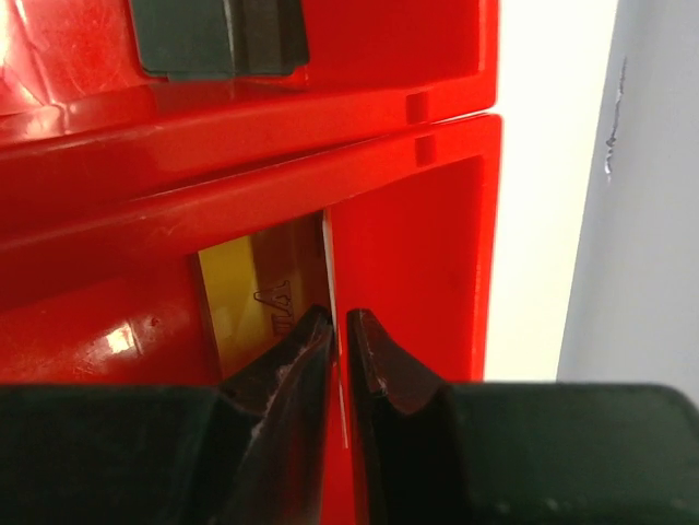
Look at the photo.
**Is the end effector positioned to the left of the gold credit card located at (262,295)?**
No

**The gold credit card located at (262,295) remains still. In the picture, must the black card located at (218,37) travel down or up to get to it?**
Down

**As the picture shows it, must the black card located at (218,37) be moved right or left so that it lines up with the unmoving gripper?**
Right

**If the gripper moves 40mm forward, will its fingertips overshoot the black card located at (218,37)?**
No

